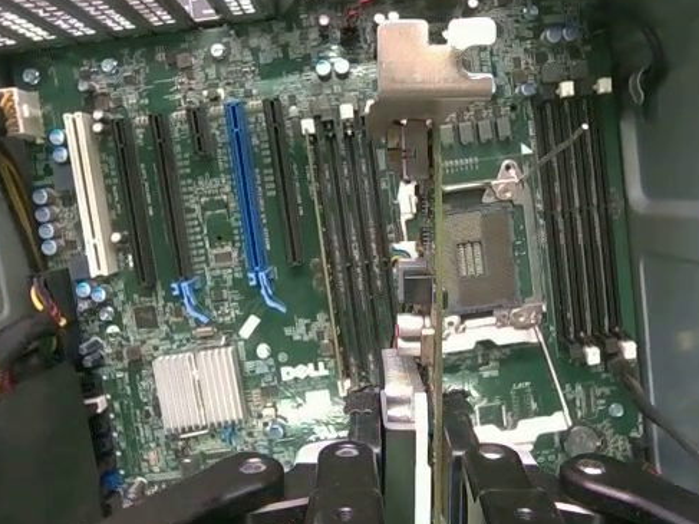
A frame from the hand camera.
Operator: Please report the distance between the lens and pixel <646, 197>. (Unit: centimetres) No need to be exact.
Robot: Somewhere near 29 centimetres.
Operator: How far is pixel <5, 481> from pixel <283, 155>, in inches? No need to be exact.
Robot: The distance is about 7 inches.
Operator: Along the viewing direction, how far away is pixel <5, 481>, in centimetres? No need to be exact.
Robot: 24 centimetres from the camera.
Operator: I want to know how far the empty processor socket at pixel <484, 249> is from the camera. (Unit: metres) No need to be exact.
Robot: About 0.31 metres from the camera.
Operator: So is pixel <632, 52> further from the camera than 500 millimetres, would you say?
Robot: no
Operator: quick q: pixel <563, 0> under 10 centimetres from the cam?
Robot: no
